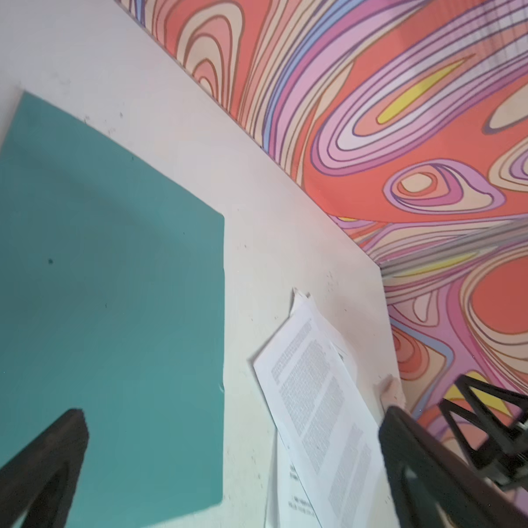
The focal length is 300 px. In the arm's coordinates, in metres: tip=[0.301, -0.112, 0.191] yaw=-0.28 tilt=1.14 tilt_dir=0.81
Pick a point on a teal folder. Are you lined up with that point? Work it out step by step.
Teal folder: at (79, 316)
Where the gripper would land if lowered vertically: (44, 426)
Error right in the image ≈ 0.008 m
Error up in the image ≈ 0.075 m
Image right, in the arm's axes = (cos(yaw), sin(yaw)) = (cos(-0.28), sin(-0.28)) = (0.961, -0.276)
Image up, in the arm's axes = (-sin(yaw), cos(yaw)) = (0.276, 0.961)
Move = error right × image right + error up × image up = 0.008 × (0.961, -0.276) + 0.075 × (0.276, 0.961) = (0.028, 0.070) m
New position = tip + move = (0.301, -0.112) + (0.028, 0.070) = (0.329, -0.042) m
Length of the move = √(0.028² + 0.070²) = 0.075 m
Lined up (within 0.02 m)? 0.075 ≥ 0.02, so no
